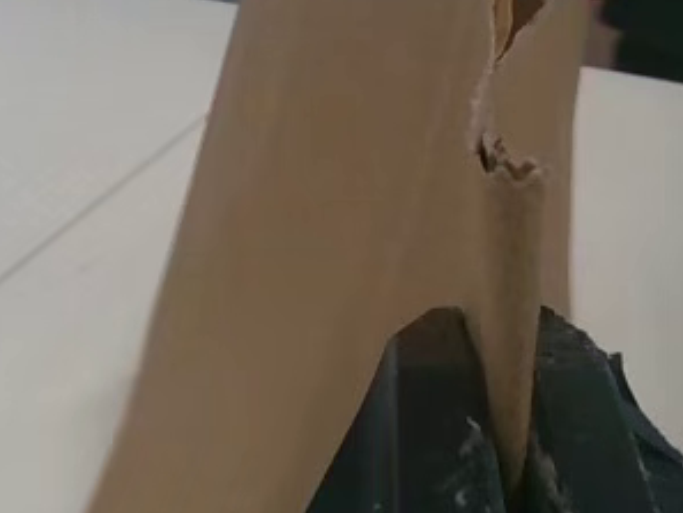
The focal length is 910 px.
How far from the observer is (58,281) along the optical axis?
0.34m

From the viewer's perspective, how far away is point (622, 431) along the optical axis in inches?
2.64

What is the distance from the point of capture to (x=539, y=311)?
0.07m

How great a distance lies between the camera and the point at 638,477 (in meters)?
0.06

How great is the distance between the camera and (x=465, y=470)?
2.45 inches

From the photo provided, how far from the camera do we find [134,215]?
1.258 feet

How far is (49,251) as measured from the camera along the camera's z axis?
1.155 feet
